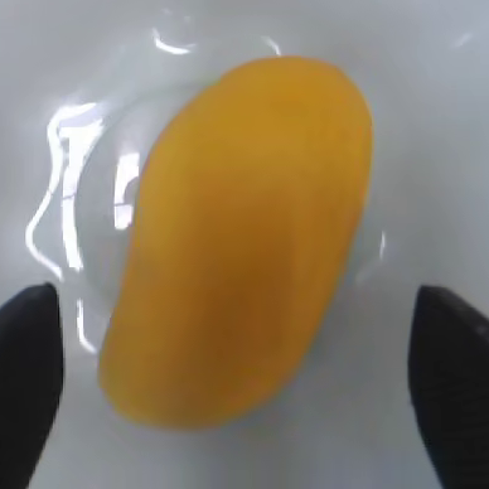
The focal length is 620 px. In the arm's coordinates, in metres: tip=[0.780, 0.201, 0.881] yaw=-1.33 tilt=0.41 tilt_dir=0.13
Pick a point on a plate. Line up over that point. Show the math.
Plate: pixel (9, 72)
Going straight down, the gripper lands at: (222, 300)
Offset right in the image ≈ -0.063 m
Offset up in the image ≈ 0.065 m
Image right, in the arm's axes = (cos(yaw), sin(yaw)) = (cos(-1.33), sin(-1.33)) = (0.238, -0.971)
Image up, in the arm's axes = (-sin(yaw), cos(yaw)) = (0.971, 0.238)
Move = offset right × image right + offset up × image up = -0.063 × (0.238, -0.971) + 0.065 × (0.971, 0.238) = (0.048, 0.077) m
Target = tip + move = (0.780, 0.201) + (0.048, 0.077) = (0.828, 0.278) m
Distance to move = √(0.048² + 0.077²) = 0.091 m
Lined up before moving (within 0.02 m)? 0.091 ≥ 0.02, so no
